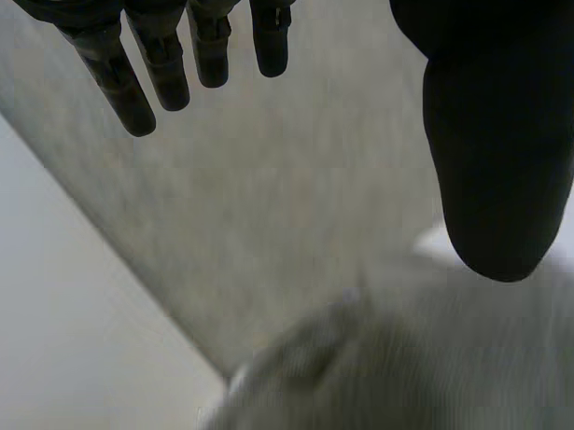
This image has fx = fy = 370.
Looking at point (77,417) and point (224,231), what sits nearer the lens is point (77,417).
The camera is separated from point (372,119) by 55cm.
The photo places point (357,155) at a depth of 55cm.
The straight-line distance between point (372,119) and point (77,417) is 53cm.
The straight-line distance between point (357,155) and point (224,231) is 23cm.
